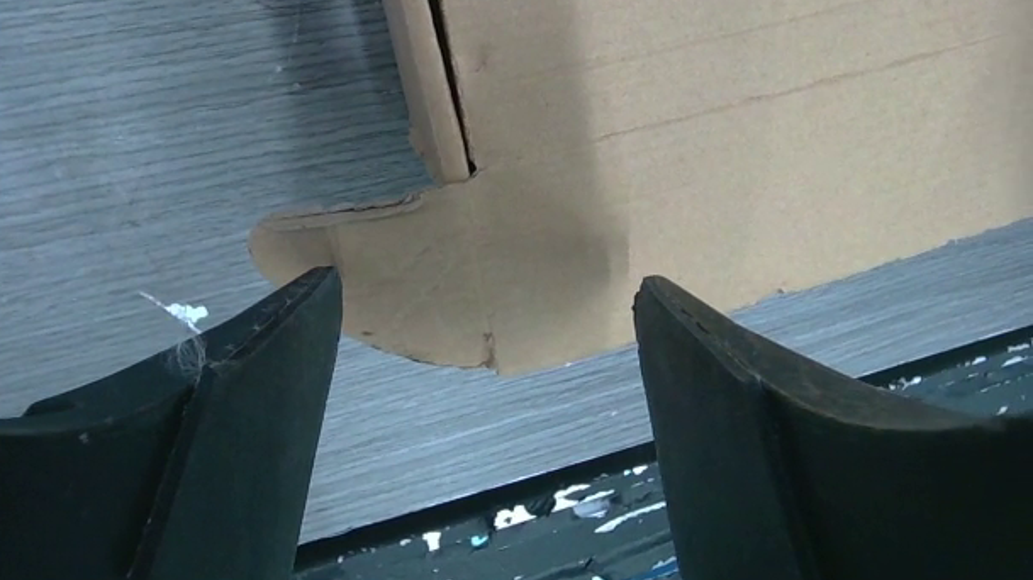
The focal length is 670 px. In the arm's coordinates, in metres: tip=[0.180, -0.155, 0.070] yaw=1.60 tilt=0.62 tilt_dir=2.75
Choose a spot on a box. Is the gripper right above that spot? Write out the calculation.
Box: pixel (711, 33)
Where the gripper would land: (474, 267)
Gap right in the picture ~ 0.056 m
Gap up in the picture ~ 0.052 m
Picture right, in the arm's axes = (cos(yaw), sin(yaw)) = (cos(1.60), sin(1.60)) = (-0.029, 1.000)
Picture up, in the arm's axes = (-sin(yaw), cos(yaw)) = (-1.000, -0.029)
Move = gap right * picture right + gap up * picture up = 0.056 * (-0.029, 1.000) + 0.052 * (-1.000, -0.029) = (-0.054, 0.054) m
Goal = tip + move = (0.180, -0.155) + (-0.054, 0.054) = (0.126, -0.101) m
Length of the move = sqrt((-0.054)**2 + 0.054**2) = 0.076 m
Lined up (within 0.02 m)? 0.076 >= 0.02, so no
